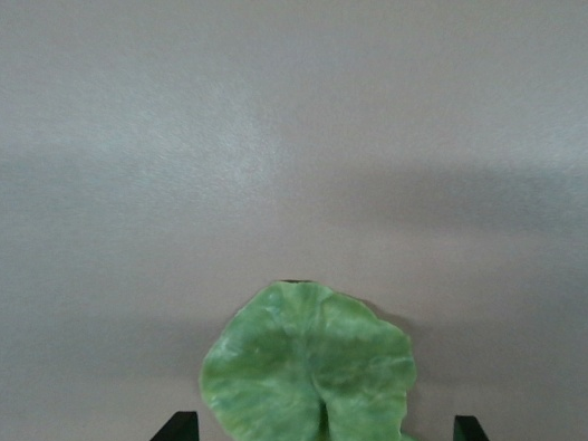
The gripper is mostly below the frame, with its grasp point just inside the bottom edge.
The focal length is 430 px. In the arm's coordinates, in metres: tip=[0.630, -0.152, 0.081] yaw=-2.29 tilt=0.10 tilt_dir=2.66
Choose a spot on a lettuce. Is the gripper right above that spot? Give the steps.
Lettuce: at (310, 385)
Where the gripper would land: (331, 363)
Error right in the picture ~ -0.012 m
Error up in the picture ~ -0.013 m
Picture right, in the arm's axes = (cos(yaw), sin(yaw)) = (cos(-2.29), sin(-2.29)) = (-0.659, -0.752)
Picture up, in the arm's axes = (-sin(yaw), cos(yaw)) = (0.752, -0.659)
Move = error right * picture right + error up * picture up = -0.012 * (-0.659, -0.752) + (-0.013) * (0.752, -0.659) = (-0.002, 0.018) m
New position = tip + move = (0.630, -0.152) + (-0.002, 0.018) = (0.628, -0.134) m
Distance to move = sqrt((-0.002)**2 + 0.018**2) = 0.018 m
Lined up (within 0.02 m)? 0.018 < 0.02, so yes
